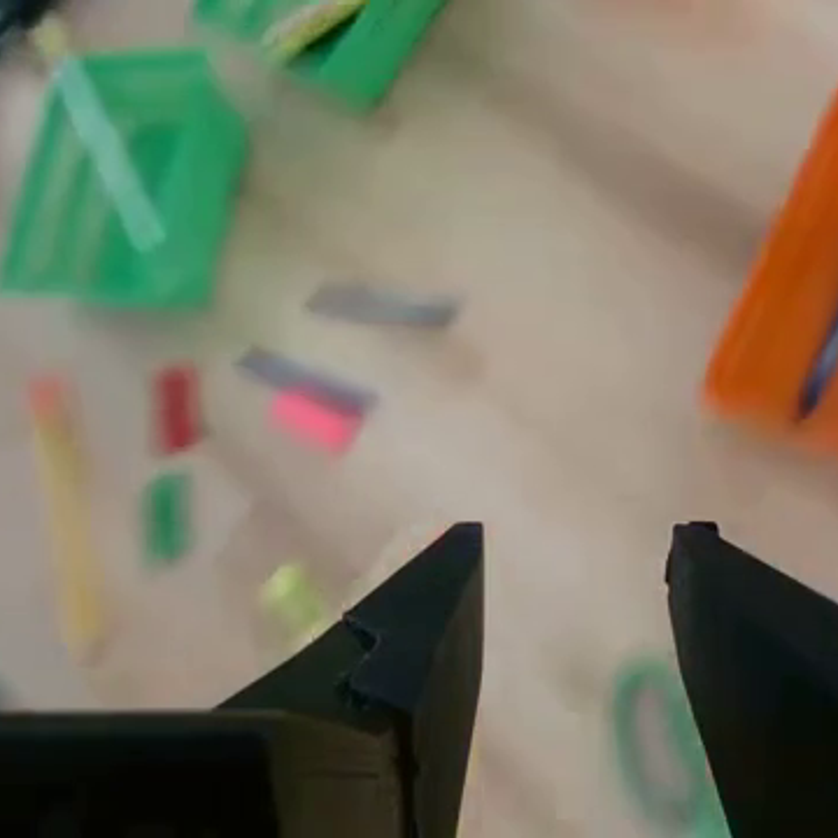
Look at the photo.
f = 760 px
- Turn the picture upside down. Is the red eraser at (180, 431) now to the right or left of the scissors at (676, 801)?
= right
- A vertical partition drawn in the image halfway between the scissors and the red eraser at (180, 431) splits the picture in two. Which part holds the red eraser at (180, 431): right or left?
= left
